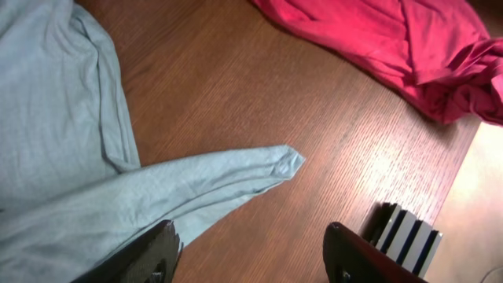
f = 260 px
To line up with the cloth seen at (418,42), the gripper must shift right.
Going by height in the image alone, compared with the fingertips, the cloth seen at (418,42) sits higher.
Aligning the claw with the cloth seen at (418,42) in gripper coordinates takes 0.217 meters right and 0.052 meters up.
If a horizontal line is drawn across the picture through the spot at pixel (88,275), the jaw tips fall above it.
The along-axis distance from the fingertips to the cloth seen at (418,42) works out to 0.281 meters.
